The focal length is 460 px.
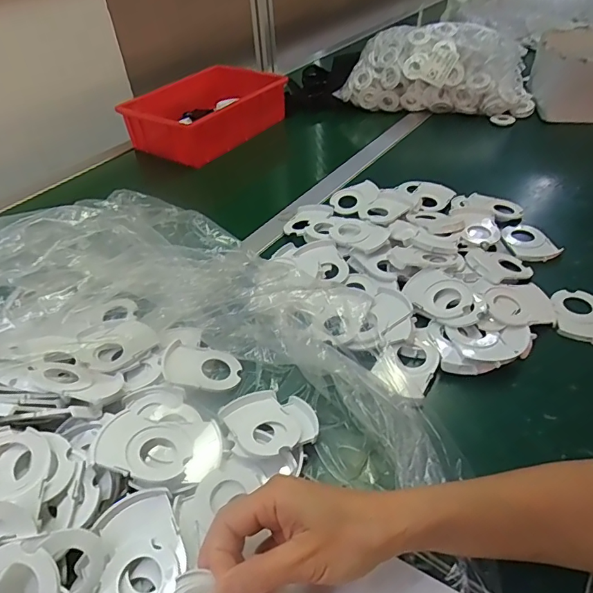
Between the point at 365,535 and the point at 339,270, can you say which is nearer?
the point at 365,535

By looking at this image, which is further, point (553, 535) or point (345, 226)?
point (345, 226)

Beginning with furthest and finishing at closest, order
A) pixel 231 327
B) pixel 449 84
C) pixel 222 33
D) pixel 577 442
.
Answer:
pixel 222 33 > pixel 449 84 > pixel 231 327 > pixel 577 442

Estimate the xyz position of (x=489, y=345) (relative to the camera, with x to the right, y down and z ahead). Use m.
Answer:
(0.196, 0.050, 0.470)

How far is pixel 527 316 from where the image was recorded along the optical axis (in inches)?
19.48

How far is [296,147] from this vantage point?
3.298ft

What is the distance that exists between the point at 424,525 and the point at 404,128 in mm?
789

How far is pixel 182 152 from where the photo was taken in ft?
2.645

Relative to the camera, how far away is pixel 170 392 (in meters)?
0.443

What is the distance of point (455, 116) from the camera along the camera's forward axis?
0.907 metres

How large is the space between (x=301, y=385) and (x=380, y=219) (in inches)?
10.80

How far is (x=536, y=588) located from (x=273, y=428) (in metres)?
0.227

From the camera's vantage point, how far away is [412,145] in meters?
0.972

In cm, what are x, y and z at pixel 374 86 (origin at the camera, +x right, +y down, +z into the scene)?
(15.5, -41.7, 91.5)

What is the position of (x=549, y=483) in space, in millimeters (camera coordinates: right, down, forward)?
(170, 126, 310)

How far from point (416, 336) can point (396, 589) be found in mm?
237

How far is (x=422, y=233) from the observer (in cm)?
59.3

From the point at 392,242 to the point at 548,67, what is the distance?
1.688 feet

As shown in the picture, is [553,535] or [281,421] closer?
[553,535]

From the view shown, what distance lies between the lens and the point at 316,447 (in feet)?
1.315

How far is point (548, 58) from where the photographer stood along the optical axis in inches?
31.88

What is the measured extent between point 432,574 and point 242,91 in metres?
0.916

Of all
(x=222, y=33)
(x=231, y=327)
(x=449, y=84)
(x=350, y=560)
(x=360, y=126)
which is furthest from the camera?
(x=222, y=33)
